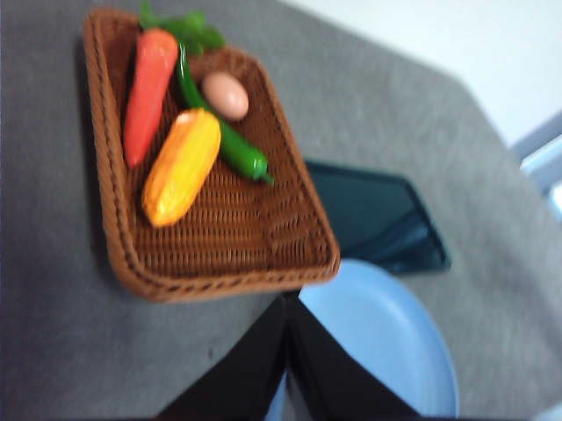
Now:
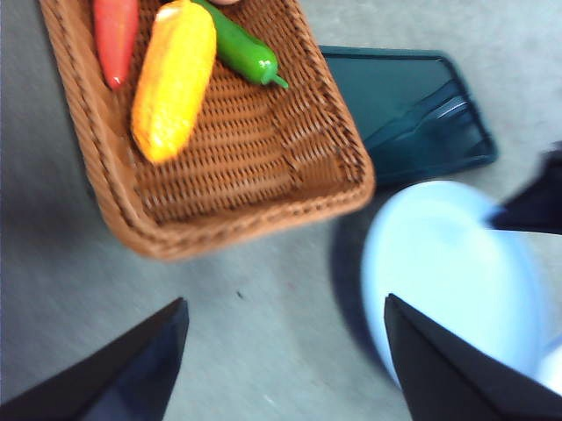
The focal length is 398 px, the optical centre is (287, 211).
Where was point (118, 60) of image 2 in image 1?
[139, 147]
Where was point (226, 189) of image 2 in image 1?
[211, 258]
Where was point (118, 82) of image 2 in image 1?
[136, 163]
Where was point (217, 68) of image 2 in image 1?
[217, 164]
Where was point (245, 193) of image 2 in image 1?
[227, 263]
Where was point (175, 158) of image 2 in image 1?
[172, 226]
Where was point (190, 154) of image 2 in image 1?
[185, 225]
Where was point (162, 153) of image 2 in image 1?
[163, 218]
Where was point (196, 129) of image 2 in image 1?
[193, 206]
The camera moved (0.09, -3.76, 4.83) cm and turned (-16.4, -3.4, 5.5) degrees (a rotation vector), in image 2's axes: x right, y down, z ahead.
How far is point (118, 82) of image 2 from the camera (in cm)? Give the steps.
Same point in image 1: (136, 163)
Lens distortion: small
Corrected for the turn = (136, 163) rotated by (16.4, 3.4, -5.5) degrees = (143, 57)
Disparity in x = 143 − 118 = 25 px
Pixels from centre = 143 − 287 = -144 px
Depth = (focal length × move right − pixels from centre × move ahead) ÷ disparity = (398 × 0.09 − (-144) × 4.83) ÷ 25 = (35.82 − (-695.52)) ÷ 25 = 731.34 ÷ 25 = 29.3 cm
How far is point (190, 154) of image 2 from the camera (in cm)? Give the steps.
Same point in image 1: (185, 225)
Lens distortion: small
Corrected for the turn = (185, 225) rotated by (16.4, 3.4, -5.5) degrees = (204, 119)
Disparity in y = 119 − 154 = -35 px
Pixels from centre = 119 − 211 = -92 px
Depth = (focal length × move down − pixels from centre × move ahead) ÷ disparity = (398 × (-3.76) − (-92) × 4.83) ÷ (-35) = (-1496.48 − (-444.36)) ÷ (-35) = -1052.12 ÷ (-35) = 30.1 cm
